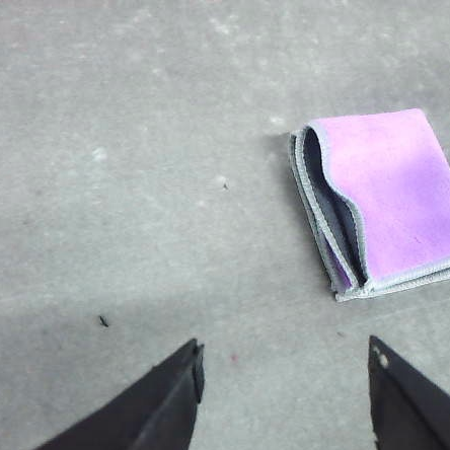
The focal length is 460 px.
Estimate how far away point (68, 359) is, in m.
0.245
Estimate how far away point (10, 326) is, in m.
0.244
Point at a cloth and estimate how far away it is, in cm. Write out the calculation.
Position in the image: (393, 225)
Endpoints: (357, 115), (415, 286)
Apparent span = √((415 − 357)² + (286 − 115)²) = 181 px
Real span ≈ 12.5 cm
Depth = focal length × real span ÷ apparent span = 460 × 12.5 ÷ 181 = 31.8 cm
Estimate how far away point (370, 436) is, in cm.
27.1
